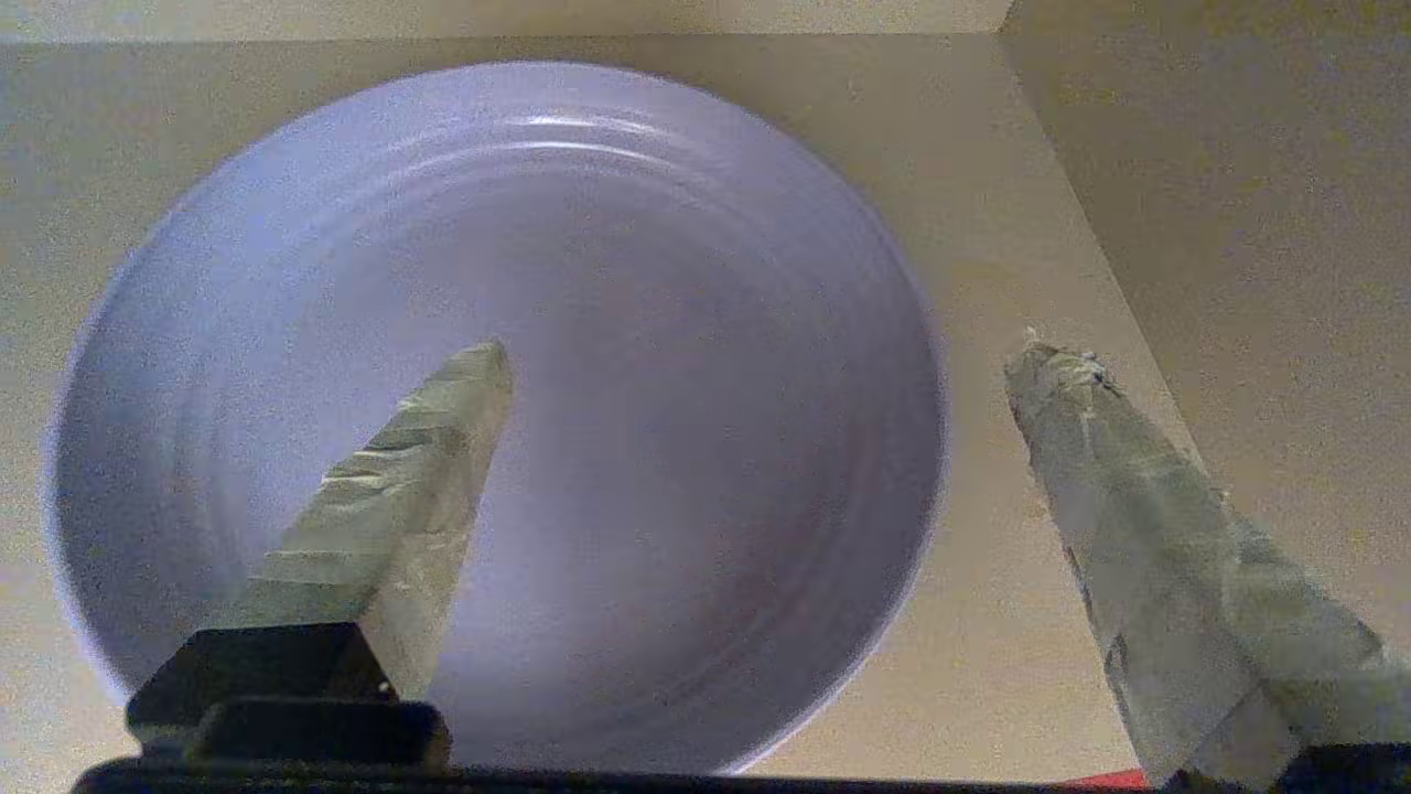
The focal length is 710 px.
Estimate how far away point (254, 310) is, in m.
0.201
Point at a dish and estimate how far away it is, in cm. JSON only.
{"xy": [616, 364], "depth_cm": 21.1}
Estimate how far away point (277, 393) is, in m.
0.195
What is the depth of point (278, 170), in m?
0.206
